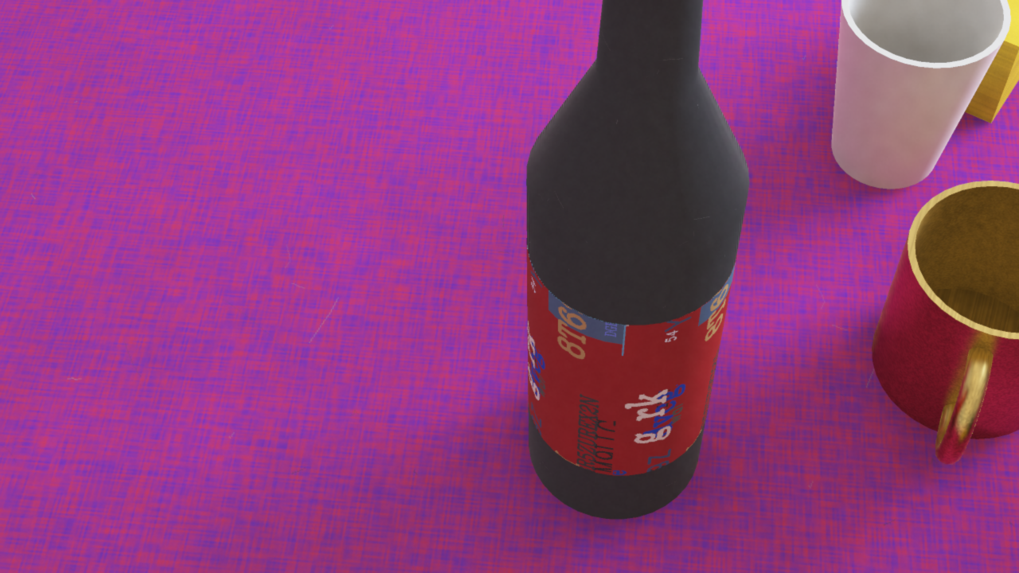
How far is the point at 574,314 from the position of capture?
1.687ft

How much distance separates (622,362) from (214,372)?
0.760 ft

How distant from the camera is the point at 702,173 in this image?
1.536 feet

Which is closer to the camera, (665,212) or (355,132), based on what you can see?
(665,212)

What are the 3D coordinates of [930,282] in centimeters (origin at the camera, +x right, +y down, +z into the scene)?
(19.7, -0.2, 68.6)

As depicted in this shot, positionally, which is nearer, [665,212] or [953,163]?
[665,212]

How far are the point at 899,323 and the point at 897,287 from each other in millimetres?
16

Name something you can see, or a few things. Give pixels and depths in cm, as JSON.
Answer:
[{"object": "cup", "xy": [902, 95], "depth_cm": 66.7}]

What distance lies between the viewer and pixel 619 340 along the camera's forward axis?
0.516 metres

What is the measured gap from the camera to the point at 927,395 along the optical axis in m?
0.637

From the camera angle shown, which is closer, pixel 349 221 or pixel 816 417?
pixel 816 417

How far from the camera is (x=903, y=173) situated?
0.721 m

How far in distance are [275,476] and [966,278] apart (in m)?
0.331

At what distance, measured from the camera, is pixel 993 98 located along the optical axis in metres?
0.744

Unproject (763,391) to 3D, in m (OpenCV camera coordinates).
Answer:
(0.116, 0.048, 0.666)

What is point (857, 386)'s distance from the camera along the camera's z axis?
26.25 inches

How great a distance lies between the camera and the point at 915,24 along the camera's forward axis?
0.717m

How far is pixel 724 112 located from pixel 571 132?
310 mm
